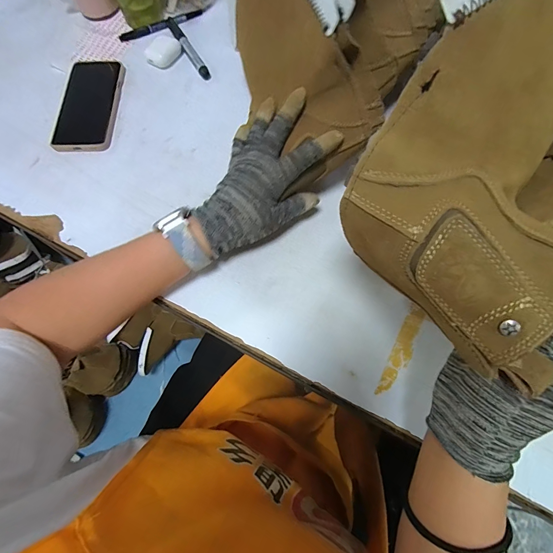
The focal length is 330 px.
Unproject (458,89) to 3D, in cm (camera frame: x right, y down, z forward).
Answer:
(9.9, -10.2, 18.1)

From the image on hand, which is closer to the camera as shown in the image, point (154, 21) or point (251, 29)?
point (251, 29)

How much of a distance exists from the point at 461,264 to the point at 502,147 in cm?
8.4

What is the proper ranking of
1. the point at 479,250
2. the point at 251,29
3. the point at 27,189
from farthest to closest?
the point at 27,189 > the point at 251,29 > the point at 479,250

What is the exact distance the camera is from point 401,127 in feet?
0.629

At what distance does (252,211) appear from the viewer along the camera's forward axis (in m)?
0.342

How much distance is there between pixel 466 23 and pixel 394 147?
70mm

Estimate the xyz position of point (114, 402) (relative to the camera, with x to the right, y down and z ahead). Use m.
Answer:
(-0.535, 0.415, 1.095)

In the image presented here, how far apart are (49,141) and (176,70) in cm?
21.6

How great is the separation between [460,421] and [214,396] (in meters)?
0.383

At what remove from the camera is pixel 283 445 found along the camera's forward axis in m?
0.403

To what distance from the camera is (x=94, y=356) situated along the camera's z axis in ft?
3.127

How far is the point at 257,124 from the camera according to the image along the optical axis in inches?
14.80

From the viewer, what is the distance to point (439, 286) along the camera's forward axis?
0.180 metres

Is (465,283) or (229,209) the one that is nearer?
(465,283)

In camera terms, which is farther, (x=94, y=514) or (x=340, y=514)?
(x=340, y=514)

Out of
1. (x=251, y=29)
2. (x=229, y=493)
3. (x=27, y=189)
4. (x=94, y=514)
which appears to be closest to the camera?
(x=94, y=514)

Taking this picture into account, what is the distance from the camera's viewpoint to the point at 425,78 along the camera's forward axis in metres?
0.184

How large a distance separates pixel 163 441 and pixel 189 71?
515 mm

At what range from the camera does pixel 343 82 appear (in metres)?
0.337

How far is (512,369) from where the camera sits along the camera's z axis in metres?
0.183

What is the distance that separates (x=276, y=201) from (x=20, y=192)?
351mm

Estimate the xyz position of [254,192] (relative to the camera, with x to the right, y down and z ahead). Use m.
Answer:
(-0.023, -0.086, 0.340)
